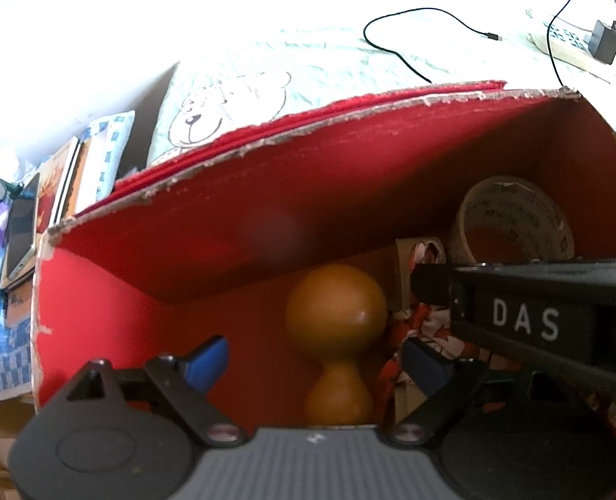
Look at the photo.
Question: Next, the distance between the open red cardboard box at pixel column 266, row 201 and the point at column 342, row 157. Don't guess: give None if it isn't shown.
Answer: ~40 millimetres

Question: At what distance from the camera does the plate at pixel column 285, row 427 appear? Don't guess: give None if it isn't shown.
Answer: None

